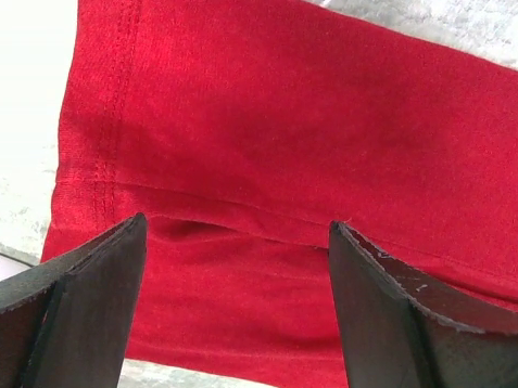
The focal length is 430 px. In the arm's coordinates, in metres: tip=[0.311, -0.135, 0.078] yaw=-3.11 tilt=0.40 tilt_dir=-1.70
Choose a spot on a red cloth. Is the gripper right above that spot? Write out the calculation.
Red cloth: pixel (239, 113)
Where the gripper would land: (233, 151)
Gap right in the picture ≈ 0.003 m
Gap up in the picture ≈ 0.020 m
Picture right, in the arm's axes = (cos(yaw), sin(yaw)) = (cos(-3.11), sin(-3.11)) = (-1.000, -0.032)
Picture up, in the arm's axes = (-sin(yaw), cos(yaw)) = (0.032, -1.000)
Move = gap right · picture right + gap up · picture up = 0.003 · (-1.000, -0.032) + 0.020 · (0.032, -1.000) = (-0.002, -0.020) m
New position = tip + move = (0.311, -0.135) + (-0.002, -0.020) = (0.309, -0.155) m
Distance to move = √((-0.002)² + (-0.020)²) = 0.02010 m
Lined up (within 0.02 m)? 0.02010 ≥ 0.02, so no
